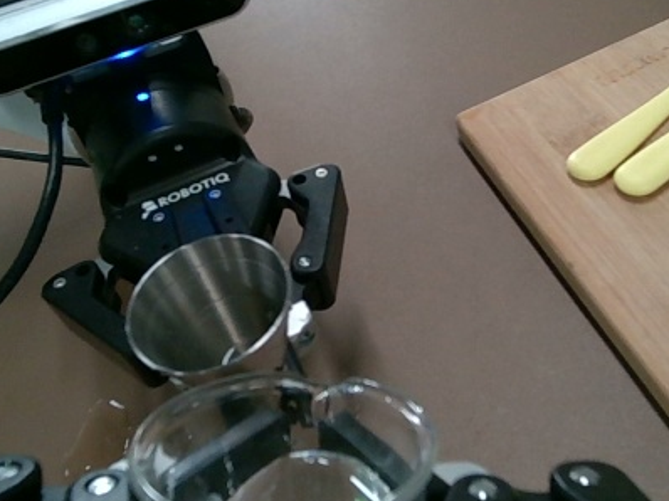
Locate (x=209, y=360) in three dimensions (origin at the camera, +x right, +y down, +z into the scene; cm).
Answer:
(-4.1, 3.6, 22.2)

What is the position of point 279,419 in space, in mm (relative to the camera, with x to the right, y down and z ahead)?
(-12, 36, 142)

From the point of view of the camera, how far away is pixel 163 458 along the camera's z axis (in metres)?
0.123

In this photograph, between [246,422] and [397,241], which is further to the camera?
[397,241]

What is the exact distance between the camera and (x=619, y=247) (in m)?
0.309

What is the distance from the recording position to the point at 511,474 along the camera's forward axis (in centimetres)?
28.4

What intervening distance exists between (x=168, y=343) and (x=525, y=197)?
0.686 ft

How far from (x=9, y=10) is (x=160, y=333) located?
12.0 cm

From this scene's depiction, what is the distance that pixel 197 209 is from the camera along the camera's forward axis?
0.238 m

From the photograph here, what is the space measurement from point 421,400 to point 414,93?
22.0 cm

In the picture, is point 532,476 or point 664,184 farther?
point 664,184

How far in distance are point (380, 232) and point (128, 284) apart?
0.547ft

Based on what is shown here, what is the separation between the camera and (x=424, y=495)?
116mm

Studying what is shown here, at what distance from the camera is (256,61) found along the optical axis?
51.7cm

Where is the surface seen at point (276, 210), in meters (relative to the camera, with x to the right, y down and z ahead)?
(-0.022, -0.016, 0.255)

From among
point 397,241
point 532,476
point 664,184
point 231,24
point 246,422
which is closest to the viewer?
point 246,422

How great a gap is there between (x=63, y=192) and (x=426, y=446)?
1.415 ft

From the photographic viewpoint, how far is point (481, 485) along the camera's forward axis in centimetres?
11.6

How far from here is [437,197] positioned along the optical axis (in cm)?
38.3

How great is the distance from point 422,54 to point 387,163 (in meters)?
0.107

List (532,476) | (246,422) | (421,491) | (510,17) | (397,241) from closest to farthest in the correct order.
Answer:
(421,491) < (246,422) < (532,476) < (397,241) < (510,17)

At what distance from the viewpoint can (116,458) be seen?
1.132 feet

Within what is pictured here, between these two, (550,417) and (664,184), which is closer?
(550,417)
